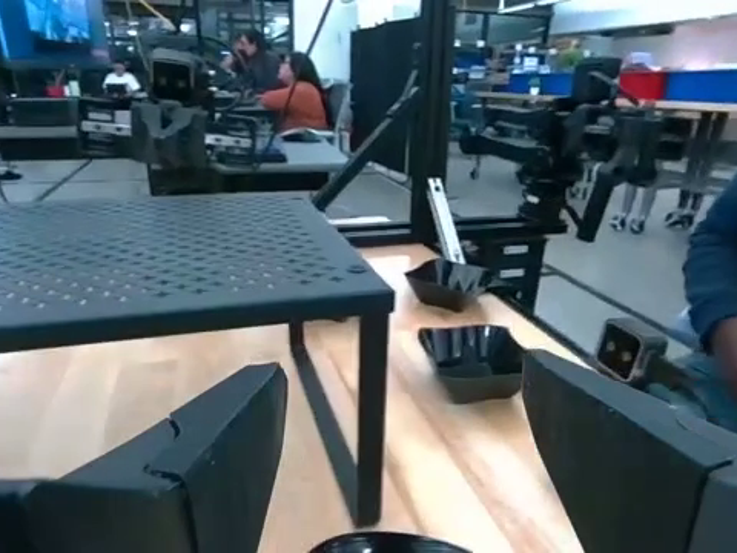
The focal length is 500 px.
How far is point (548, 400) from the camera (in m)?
0.09
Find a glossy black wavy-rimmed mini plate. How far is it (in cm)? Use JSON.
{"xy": [475, 352], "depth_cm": 46.0}
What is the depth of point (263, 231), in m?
0.32
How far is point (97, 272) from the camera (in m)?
0.25
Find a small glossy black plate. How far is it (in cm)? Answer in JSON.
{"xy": [447, 292], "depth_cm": 57.2}
